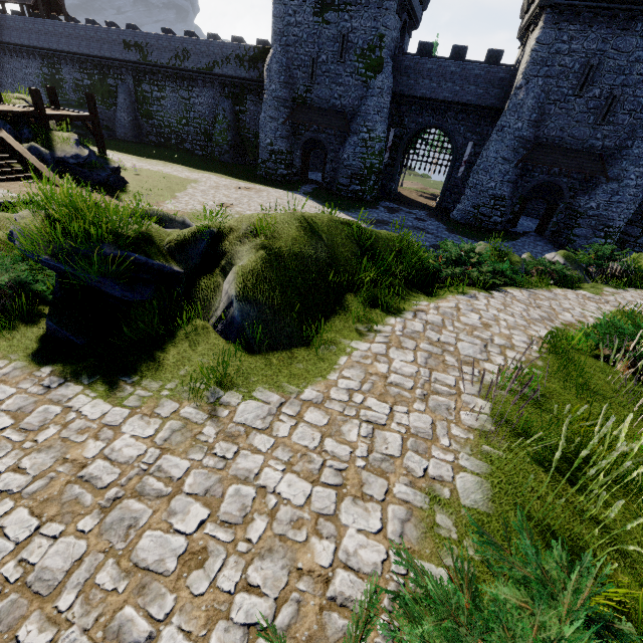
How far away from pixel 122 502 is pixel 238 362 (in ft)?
7.52

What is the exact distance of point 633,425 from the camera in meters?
4.69

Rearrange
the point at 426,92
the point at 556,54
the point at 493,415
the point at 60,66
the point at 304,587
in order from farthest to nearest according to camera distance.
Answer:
the point at 60,66, the point at 426,92, the point at 556,54, the point at 493,415, the point at 304,587

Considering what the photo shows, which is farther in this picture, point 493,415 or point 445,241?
point 445,241

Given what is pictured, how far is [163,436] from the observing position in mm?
3844

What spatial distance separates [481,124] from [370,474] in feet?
108

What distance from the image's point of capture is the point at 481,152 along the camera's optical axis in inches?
1029

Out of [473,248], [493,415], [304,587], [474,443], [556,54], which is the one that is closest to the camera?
[304,587]

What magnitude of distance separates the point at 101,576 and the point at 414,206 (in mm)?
34056

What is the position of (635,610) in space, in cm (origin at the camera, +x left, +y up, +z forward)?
(-259, -238, 265)

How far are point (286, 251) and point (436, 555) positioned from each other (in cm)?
526

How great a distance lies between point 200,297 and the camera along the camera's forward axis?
19.7 ft

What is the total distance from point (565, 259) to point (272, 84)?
27269 mm

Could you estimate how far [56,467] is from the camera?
3434mm

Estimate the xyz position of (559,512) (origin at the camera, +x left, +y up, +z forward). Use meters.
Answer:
(-2.52, -2.03, 3.41)

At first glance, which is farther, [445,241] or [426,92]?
[426,92]

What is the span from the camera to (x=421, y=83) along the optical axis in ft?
88.9

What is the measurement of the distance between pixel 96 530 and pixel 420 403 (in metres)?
3.90

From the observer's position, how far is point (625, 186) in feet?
75.6

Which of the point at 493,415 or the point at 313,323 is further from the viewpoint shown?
the point at 313,323

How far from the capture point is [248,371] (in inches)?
193

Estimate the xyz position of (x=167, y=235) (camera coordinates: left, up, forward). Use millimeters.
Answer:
(3234, 1801, 6742)

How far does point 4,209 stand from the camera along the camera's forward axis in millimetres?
9148
